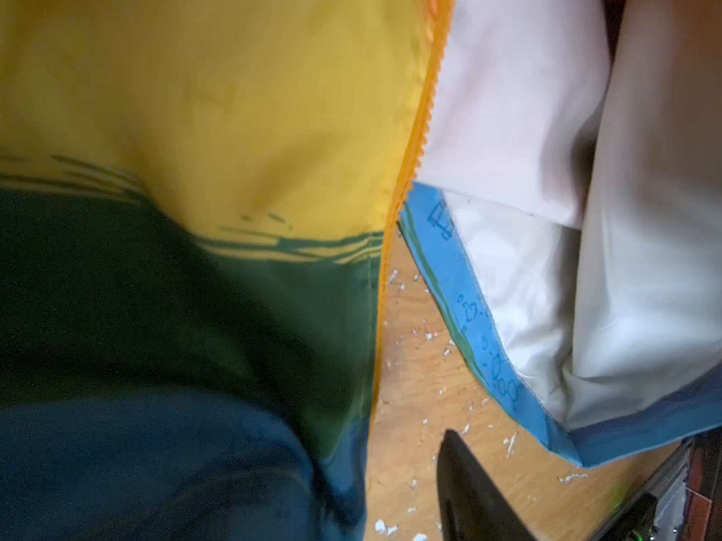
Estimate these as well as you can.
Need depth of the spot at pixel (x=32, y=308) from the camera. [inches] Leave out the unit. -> 2.5
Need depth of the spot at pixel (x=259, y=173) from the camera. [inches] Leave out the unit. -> 2.9
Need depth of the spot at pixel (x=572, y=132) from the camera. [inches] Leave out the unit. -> 4.7
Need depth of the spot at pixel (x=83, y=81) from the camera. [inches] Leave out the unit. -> 2.3
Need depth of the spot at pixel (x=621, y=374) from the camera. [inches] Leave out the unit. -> 5.8
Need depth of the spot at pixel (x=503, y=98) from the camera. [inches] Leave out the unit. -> 3.9
